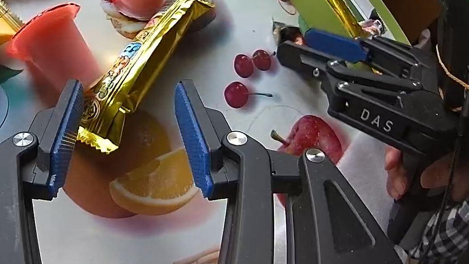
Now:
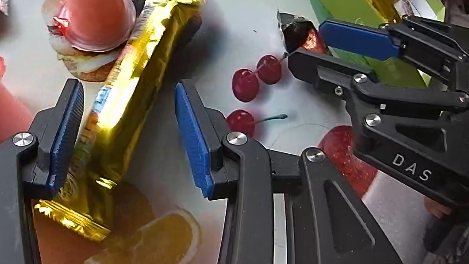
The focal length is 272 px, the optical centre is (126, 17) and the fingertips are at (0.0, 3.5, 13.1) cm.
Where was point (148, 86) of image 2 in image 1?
[165, 47]
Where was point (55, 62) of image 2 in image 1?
[105, 20]
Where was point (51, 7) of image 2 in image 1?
out of view
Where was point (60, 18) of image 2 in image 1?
out of view
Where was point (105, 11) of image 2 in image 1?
out of view
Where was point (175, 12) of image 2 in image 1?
[193, 6]
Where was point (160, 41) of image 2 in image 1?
[178, 21]
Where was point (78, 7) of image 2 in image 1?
out of view
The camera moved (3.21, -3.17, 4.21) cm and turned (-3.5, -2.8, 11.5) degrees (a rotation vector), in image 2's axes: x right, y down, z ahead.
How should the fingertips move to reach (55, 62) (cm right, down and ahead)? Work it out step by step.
Match in image 1: (105, 20)
Lens distortion: small
Without the rotation = (105, 20) rotated by (3.5, 2.8, -11.5) degrees = (118, 6)
Parallax in x = 118 - 55 = 63 px
Pixels from centre = 118 - 126 = -8 px
Depth = (focal length * move right - pixels from centre * move ahead) / parallax = (272 * 3.21 - (-8) * 4.21) / 63 = (873.12 - (-33.68)) / 63 = 906.8 / 63 = 14.4 cm
Right of the camera = (x - centre x) * depth / focal length = (55 - 126) * 14.4 / 272 = -3.8 cm
Down from the camera = (y - centre y) * depth / focal length = (62 - 17) * 14.4 / 272 = 2.4 cm
From the fingertips = (right, down, depth) - fingertips = (-3.8, 2.4, 14.4) - (0.0, 3.5, 13.1) = (-3.8, -1.1, 1.3) cm
Between the fingers? no
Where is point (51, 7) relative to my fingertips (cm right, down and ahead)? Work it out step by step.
Match in image 1: out of view, so can't triangulate
Depth by eye ≈ 16.5 cm
Right of the camera = (x - centre x) * depth / focal length = (51 - 126) * 16.5 / 272 = -4.5 cm
Down from the camera = (y - centre y) * depth / focal length = (7 - 17) * 16.5 / 272 = -0.6 cm
From the fingertips = (right, down, depth) - fingertips = (-4.5, -0.6, 16.5) - (0.0, 3.5, 13.1) = (-4.5, -4.1, 3.4) cm
Between the fingers? no
